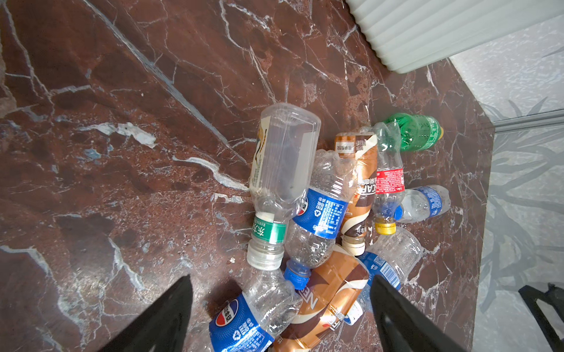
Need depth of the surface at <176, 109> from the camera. 8.0 in.
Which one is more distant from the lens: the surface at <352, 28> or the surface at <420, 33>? The surface at <352, 28>.
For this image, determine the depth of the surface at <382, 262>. 11.3 in.
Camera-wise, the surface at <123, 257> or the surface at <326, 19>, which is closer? The surface at <123, 257>.
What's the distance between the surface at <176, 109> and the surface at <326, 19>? 10.3 in.
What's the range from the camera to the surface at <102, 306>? 6.8 in.
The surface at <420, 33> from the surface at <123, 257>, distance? 17.6 in.
